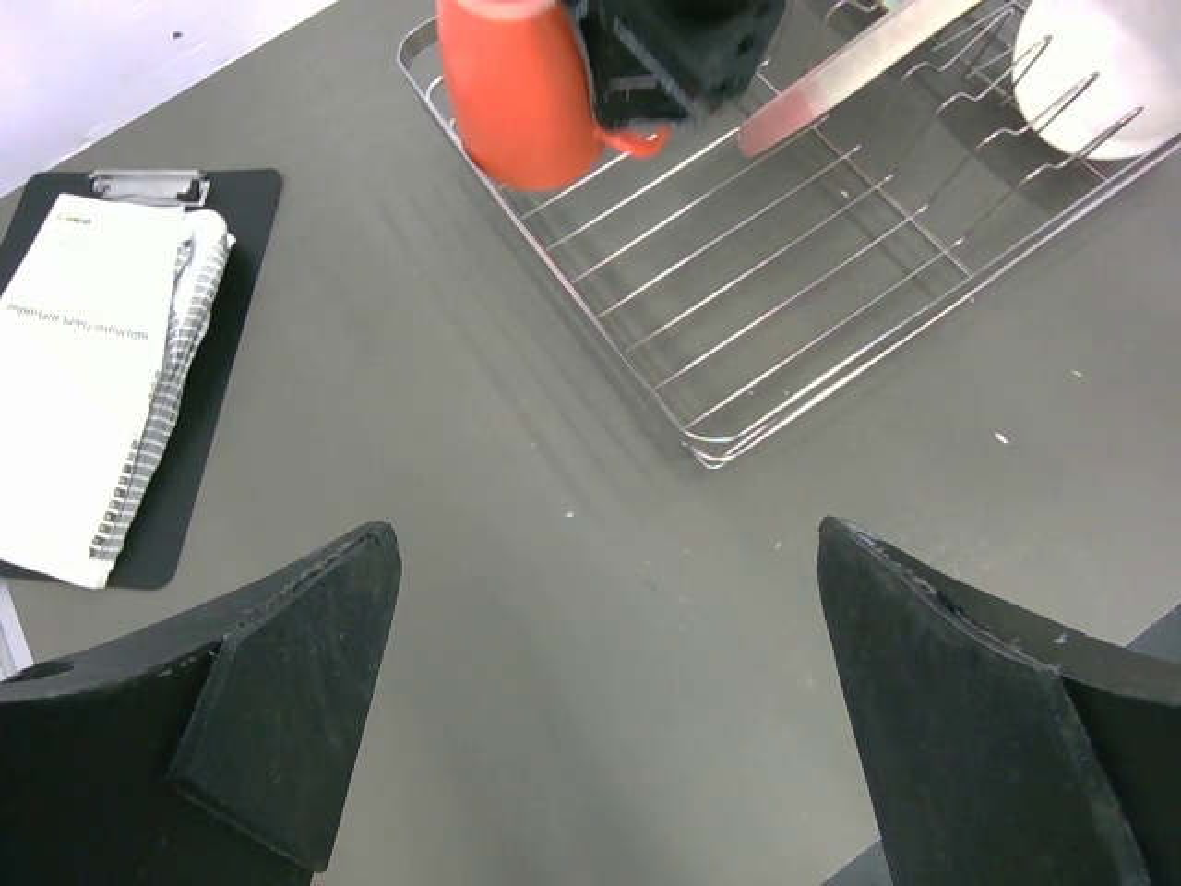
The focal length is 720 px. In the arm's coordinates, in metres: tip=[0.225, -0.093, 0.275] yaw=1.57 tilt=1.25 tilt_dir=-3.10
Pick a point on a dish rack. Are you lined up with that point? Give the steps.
Dish rack: at (748, 287)
Spot straight below the gripper: (667, 653)
Gap right in the image ≈ 0.058 m
Gap up in the image ≈ 0.222 m
Image right, in the arm's axes = (cos(yaw), sin(yaw)) = (cos(1.57), sin(1.57)) = (0.001, 1.000)
Image up, in the arm's axes = (-sin(yaw), cos(yaw)) = (-1.000, 0.001)
Move = gap right × image right + gap up × image up = 0.058 × (0.001, 1.000) + 0.222 × (-1.000, 0.001) = (-0.222, 0.058) m
New position = tip + move = (0.225, -0.093) + (-0.222, 0.058) = (0.003, -0.035) m
Distance to move = √((-0.222)² + 0.058²) = 0.229 m
Lined up (within 0.02 m)? 0.229 ≥ 0.02, so no
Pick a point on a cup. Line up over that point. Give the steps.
Cup: at (513, 63)
Spot straight below the gripper: (667, 653)
Gap right in the image ≈ -0.047 m
Gap up in the image ≈ 0.221 m
Image right, in the arm's axes = (cos(yaw), sin(yaw)) = (cos(1.57), sin(1.57)) = (0.001, 1.000)
Image up, in the arm's axes = (-sin(yaw), cos(yaw)) = (-1.000, 0.001)
Move = gap right × image right + gap up × image up = -0.047 × (0.001, 1.000) + 0.221 × (-1.000, 0.001) = (-0.221, -0.047) m
New position = tip + move = (0.225, -0.093) + (-0.221, -0.047) = (0.004, -0.140) m
Distance to move = √((-0.221)² + (-0.047)²) = 0.226 m
Lined up to begin with (within 0.02 m)? 0.226 ≥ 0.02, so no
